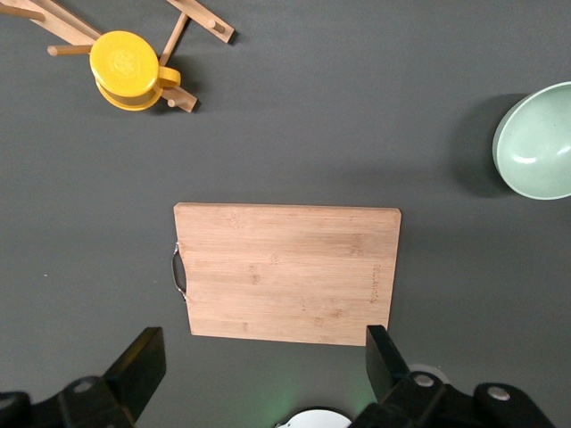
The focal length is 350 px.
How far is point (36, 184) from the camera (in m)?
0.536
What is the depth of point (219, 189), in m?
0.509
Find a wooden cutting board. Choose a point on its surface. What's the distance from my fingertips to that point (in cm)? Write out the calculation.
Where the fingertips would meet: pixel (266, 348), depth ≈ 16.4 cm
Wooden cutting board: pixel (277, 272), depth ≈ 53.6 cm
Ahead = object depth − fingertip depth = 53.6 − 16.4 = 37.2 cm
Right of the fingertips ≈ -0.7 cm
Down from the fingertips ≈ 2.2 cm
Total distance = √(ahead² + right² + down²) = √(37.2² + (-0.7)² + 2.2²) = 37.3 cm
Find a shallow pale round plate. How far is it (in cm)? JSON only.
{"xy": [532, 138], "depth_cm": 43.3}
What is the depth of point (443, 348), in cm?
57.0
